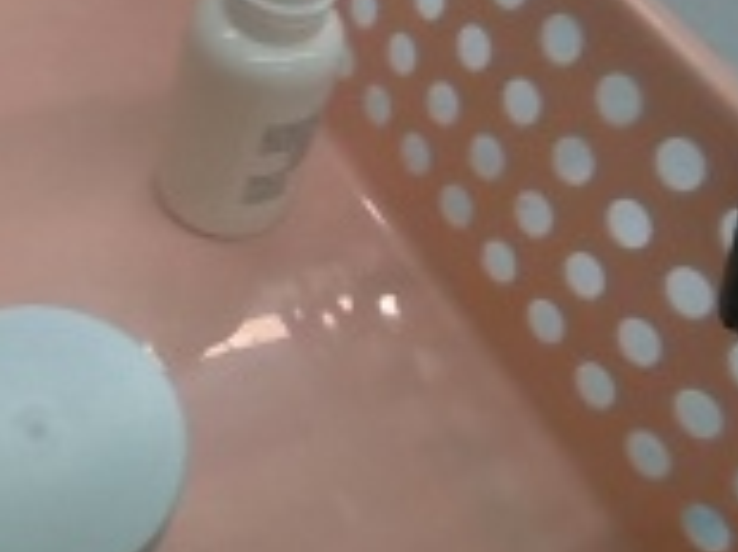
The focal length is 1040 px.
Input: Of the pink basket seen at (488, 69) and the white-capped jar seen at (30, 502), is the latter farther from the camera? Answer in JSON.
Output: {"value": false}
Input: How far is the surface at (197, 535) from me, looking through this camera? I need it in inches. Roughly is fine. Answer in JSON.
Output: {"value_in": 7}
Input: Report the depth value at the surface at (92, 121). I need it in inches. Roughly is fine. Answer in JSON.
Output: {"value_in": 9}
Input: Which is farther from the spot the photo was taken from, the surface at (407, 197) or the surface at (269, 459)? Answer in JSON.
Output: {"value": "surface at (407, 197)"}
